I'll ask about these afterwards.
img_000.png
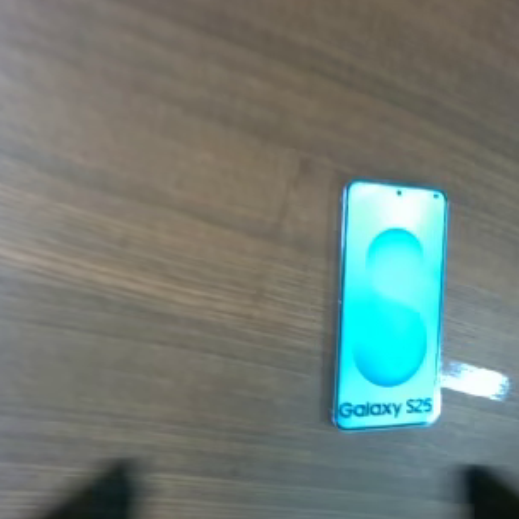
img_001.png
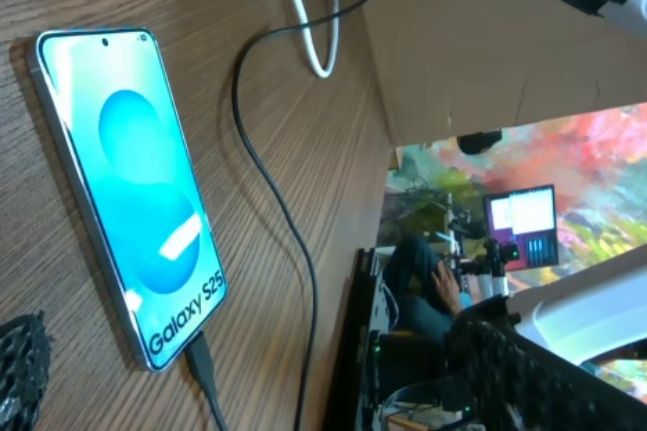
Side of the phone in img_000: right.
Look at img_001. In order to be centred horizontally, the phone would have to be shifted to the right.
